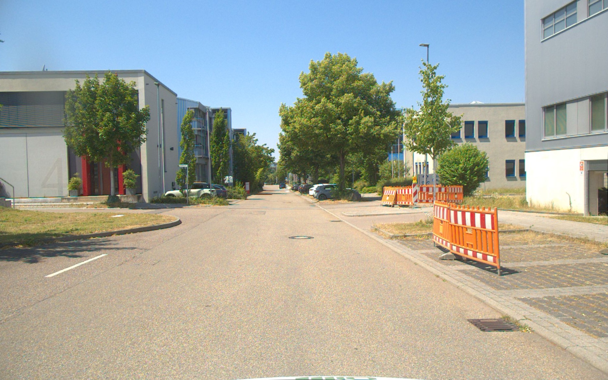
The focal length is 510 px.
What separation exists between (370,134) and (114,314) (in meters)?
34.3

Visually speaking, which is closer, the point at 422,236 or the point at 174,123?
the point at 422,236

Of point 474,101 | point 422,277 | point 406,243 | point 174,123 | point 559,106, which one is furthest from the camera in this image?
point 474,101

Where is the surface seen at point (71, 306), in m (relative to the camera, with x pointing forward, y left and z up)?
(6.96, 3.24, -1.55)

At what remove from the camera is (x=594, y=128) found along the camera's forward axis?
24.8 meters

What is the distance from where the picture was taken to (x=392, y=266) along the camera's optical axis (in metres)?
10.2

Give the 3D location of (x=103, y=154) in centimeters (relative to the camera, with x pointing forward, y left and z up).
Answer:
(3383, 1361, 203)

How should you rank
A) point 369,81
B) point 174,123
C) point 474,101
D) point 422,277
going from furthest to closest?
point 474,101 > point 174,123 > point 369,81 > point 422,277

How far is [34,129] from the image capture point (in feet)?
128

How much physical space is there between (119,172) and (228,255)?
2944 centimetres

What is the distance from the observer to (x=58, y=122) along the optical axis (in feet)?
128

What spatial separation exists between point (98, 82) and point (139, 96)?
3216mm

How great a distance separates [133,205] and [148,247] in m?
23.3

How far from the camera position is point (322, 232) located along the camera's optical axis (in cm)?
1763

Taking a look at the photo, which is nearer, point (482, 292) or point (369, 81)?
point (482, 292)

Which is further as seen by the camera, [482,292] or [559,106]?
[559,106]

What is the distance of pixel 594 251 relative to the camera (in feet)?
35.6

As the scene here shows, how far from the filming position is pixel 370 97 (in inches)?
1604

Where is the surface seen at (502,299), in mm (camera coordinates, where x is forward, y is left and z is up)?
(6956, -2636, -1461)

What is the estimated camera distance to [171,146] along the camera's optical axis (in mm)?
48102

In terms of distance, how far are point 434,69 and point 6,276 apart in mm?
13425

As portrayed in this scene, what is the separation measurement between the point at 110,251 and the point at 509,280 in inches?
373

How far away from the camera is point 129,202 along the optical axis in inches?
1496
